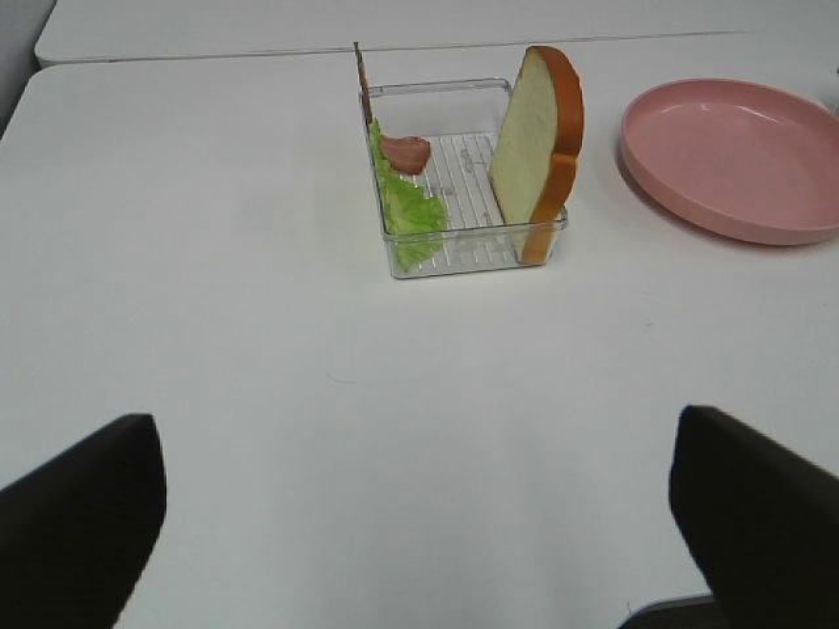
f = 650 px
What's the straight-line gap from fingertip to the lettuce leaf at 412,212? -> I'd put it at 16 inches.
What's the straight-line gap from fingertip to the bread slice at 540,140? -> I'd put it at 14 inches.
